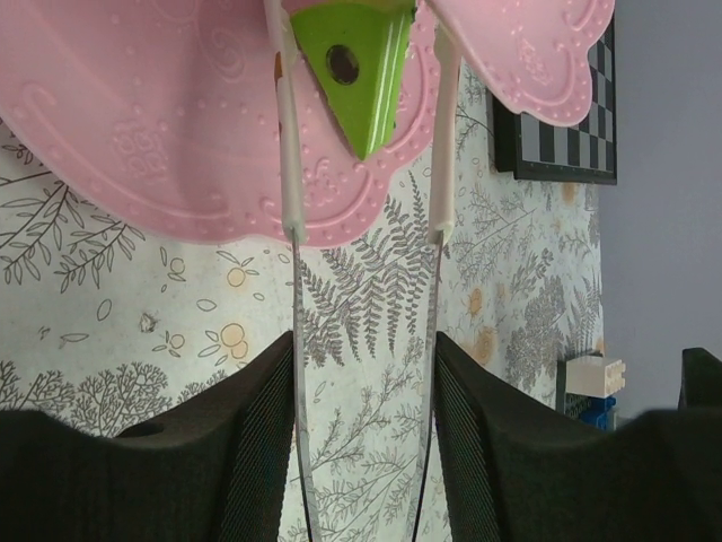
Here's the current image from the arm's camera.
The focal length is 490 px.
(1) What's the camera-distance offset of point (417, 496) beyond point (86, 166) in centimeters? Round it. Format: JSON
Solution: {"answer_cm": 17}
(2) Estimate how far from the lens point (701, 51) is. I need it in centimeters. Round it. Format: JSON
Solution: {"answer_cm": 54}
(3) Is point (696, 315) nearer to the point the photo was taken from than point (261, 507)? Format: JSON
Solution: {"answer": false}
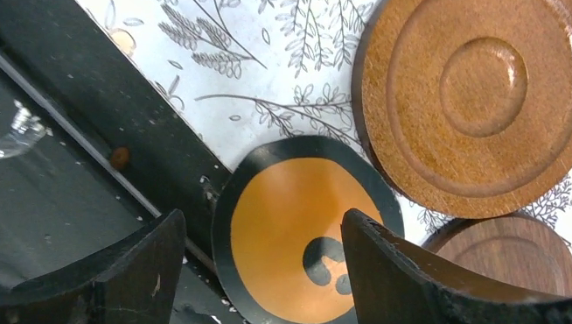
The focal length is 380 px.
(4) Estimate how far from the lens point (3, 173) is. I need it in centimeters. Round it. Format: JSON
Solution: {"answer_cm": 13}
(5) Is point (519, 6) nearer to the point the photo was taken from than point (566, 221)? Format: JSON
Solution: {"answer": true}
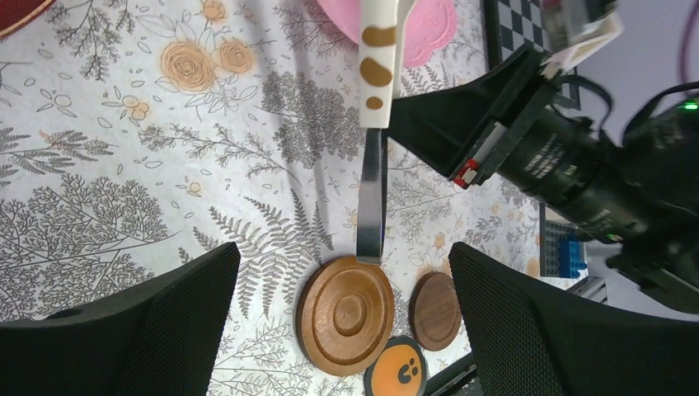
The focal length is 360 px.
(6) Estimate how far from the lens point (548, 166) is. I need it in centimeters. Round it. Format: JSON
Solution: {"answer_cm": 24}
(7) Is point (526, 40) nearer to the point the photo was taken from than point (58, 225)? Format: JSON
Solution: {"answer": false}
